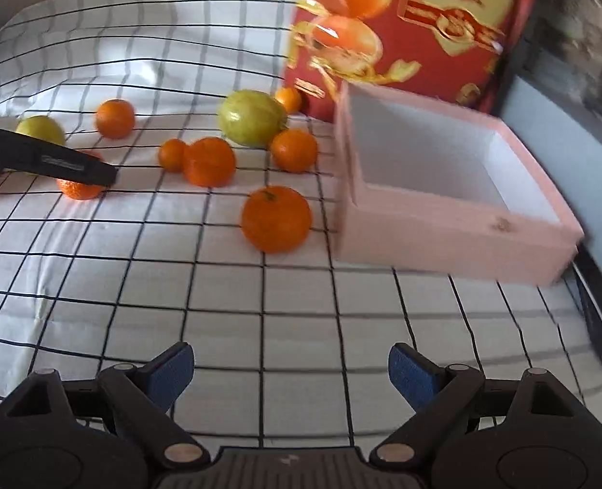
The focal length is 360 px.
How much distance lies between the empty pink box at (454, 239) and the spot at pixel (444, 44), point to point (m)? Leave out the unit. 0.226
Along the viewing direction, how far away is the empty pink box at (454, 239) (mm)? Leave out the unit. 236
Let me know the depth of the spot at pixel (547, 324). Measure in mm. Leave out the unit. 239
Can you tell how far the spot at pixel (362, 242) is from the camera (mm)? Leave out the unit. 242
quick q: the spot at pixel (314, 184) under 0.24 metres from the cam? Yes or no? no
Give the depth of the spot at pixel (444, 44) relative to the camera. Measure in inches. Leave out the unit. 12.4
